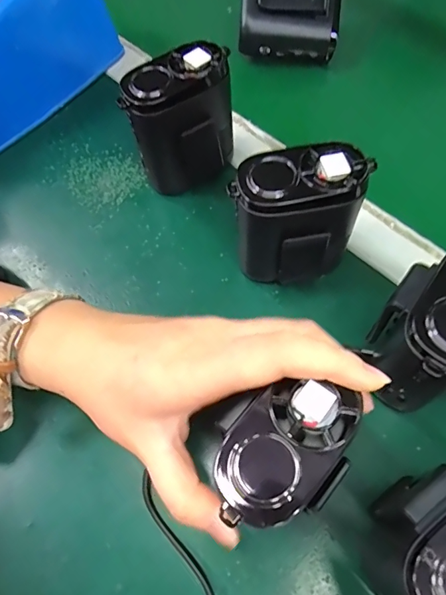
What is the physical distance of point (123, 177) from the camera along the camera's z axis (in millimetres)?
332

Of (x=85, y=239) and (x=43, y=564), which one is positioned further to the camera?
(x=85, y=239)

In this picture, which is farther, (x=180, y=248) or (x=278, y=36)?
(x=278, y=36)

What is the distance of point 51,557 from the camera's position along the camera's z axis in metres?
0.225

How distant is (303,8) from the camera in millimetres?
356

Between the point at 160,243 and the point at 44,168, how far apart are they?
0.122 m

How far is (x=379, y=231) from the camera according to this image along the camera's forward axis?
0.299m

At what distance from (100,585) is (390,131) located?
125.7 centimetres

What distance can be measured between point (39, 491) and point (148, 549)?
0.070 metres

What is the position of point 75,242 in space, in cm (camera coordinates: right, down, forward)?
(-10.5, -3.9, 31.0)

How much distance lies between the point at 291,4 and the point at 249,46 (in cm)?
4.6

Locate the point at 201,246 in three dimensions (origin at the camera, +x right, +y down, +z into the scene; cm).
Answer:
(-1.5, -3.5, 29.9)

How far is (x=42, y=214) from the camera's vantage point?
1.077ft

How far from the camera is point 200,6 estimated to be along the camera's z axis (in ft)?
3.613

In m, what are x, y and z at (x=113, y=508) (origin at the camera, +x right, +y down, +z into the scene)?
(-0.058, 0.112, 0.232)

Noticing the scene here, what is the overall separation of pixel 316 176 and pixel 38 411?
0.668 feet

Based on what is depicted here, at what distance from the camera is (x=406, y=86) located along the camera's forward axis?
1128 mm

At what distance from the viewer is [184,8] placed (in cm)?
115.2

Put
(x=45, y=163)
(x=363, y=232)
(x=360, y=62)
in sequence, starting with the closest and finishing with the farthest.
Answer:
1. (x=363, y=232)
2. (x=45, y=163)
3. (x=360, y=62)

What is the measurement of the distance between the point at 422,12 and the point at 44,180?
1091 mm

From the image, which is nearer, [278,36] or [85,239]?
[85,239]

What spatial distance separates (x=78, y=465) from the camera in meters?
0.245

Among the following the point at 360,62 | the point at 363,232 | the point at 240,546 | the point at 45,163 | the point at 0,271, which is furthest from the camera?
the point at 360,62
